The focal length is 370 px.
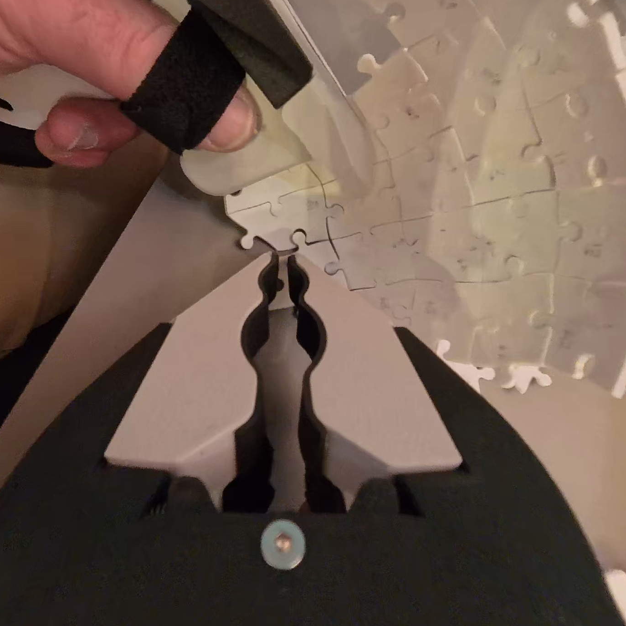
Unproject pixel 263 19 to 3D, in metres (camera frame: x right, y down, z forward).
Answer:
(-0.013, -0.072, 0.085)

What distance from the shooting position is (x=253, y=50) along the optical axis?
0.092m

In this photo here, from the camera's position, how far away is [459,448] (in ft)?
0.232

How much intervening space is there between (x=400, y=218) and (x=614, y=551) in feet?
0.559

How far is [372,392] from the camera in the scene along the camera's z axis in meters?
0.079

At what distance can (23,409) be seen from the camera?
0.122 metres

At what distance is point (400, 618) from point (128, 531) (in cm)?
3.6

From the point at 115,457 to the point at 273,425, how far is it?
0.086m

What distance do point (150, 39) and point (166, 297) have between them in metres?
0.085

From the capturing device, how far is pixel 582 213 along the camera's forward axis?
0.315ft

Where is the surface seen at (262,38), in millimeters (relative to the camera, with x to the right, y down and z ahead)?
(-13, -69, 88)

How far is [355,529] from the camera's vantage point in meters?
0.054

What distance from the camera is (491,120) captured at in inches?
4.25

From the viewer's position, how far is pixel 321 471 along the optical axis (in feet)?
0.253

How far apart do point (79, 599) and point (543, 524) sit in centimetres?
6.5

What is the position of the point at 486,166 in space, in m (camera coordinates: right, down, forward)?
(0.053, -0.046, 0.117)

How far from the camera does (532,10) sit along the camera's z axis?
3.09 inches
